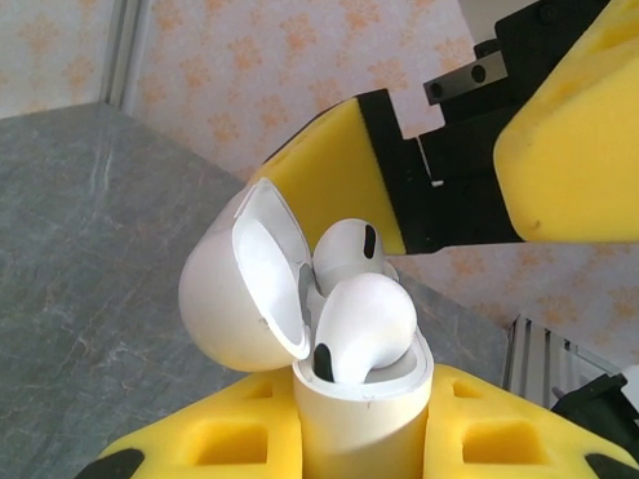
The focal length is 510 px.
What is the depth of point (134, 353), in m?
0.43
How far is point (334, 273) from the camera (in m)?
0.09
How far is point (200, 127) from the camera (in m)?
0.81
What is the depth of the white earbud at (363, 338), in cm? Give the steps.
True span ~ 1.7 cm
Edge pixels: (352, 384), (380, 274)
Span in pixels = sqrt((380 - 352)**2 + (384 - 274)**2) = 114 px
Depth = focal length * true span / span in pixels = 510 * 1.7 / 114 = 7.6 cm
